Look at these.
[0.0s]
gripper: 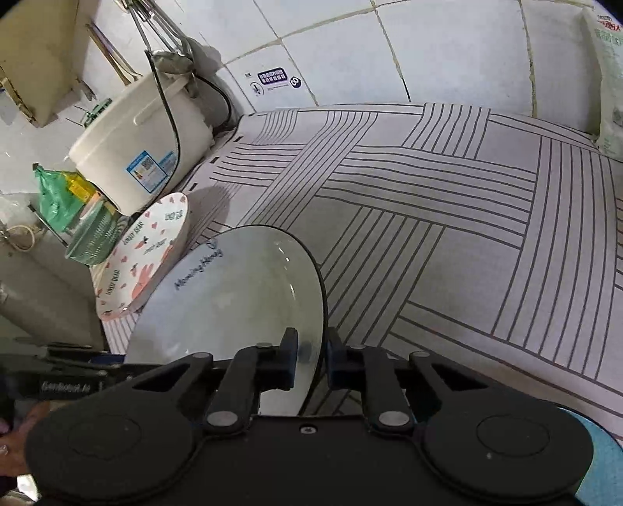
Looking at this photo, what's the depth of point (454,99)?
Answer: Point (454,99) has a depth from the camera of 244 mm.
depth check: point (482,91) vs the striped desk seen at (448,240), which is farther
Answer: As for point (482,91) and the striped desk seen at (448,240), the farther away is point (482,91).
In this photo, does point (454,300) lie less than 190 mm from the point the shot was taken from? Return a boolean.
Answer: True
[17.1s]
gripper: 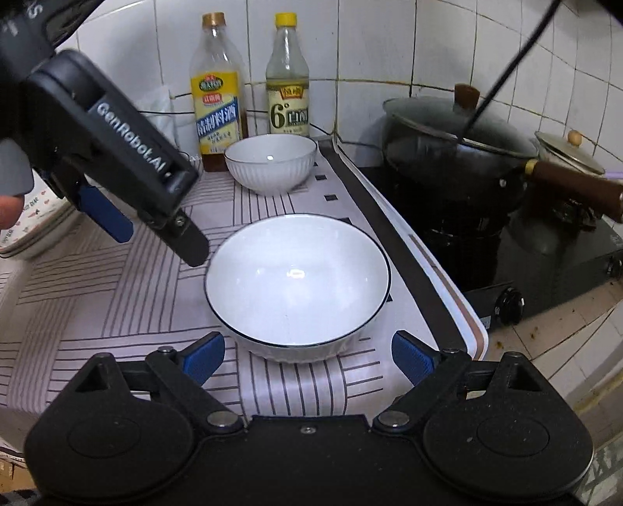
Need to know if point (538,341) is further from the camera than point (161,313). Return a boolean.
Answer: True
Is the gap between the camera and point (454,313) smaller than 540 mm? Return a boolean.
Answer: True
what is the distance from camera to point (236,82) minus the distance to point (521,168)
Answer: Along the optical axis, point (236,82) lies beyond point (521,168) by 87 mm.
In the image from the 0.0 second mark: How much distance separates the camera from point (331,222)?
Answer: The camera sees point (331,222) at a depth of 226 mm.
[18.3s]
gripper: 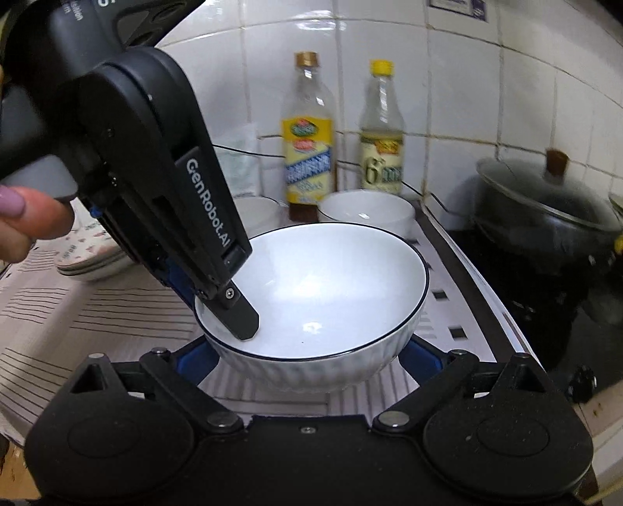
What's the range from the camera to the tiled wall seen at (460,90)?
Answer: The tiled wall seen at (460,90) sits 373 mm from the camera.
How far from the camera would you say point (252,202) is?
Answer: The depth of point (252,202) is 383 mm.
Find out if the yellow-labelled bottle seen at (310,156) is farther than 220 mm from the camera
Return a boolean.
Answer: True
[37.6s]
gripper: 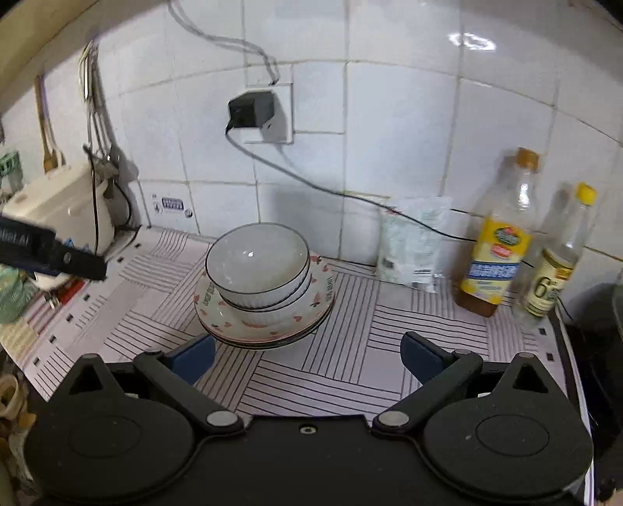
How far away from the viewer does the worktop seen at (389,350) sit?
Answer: The worktop seen at (389,350) has a depth from the camera of 357 mm.
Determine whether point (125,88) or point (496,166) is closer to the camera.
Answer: Of point (125,88) and point (496,166), the camera is closer to point (496,166).
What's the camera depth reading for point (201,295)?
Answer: Point (201,295) appears at a camera distance of 385 mm.
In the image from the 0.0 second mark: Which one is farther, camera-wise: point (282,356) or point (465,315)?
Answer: Between point (282,356) and point (465,315), the more distant from the lens is point (465,315).
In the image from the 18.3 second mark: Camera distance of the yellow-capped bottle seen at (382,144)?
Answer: The yellow-capped bottle seen at (382,144) sits 357 mm from the camera.
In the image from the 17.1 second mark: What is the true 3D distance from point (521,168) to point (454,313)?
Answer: The estimated distance from point (454,313) to point (521,168) is 198 mm.
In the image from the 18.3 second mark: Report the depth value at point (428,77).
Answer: The depth of point (428,77) is 368 mm.
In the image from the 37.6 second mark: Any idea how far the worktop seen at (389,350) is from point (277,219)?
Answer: The Euclidean distance from the worktop seen at (389,350) to point (277,219) measures 287 mm.
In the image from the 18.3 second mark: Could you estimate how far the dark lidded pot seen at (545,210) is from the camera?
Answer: The distance between the lens and the dark lidded pot seen at (545,210) is 226 mm.
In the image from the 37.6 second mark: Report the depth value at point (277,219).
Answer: From the lens, point (277,219) is about 501 mm away.
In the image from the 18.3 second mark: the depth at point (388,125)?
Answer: The picture puts point (388,125) at a depth of 350 mm.
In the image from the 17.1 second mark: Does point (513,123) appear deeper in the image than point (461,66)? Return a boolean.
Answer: True
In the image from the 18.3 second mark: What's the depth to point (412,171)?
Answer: The picture puts point (412,171) at a depth of 462 mm.
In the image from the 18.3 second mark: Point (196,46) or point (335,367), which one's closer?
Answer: Measured from the camera, the closer of point (335,367) and point (196,46) is point (335,367).
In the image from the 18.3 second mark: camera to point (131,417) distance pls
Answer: In camera coordinates, point (131,417) has a depth of 50 mm.
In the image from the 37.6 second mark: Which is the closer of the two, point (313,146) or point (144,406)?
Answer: Of the two, point (313,146) and point (144,406), the one nearest the camera is point (144,406).
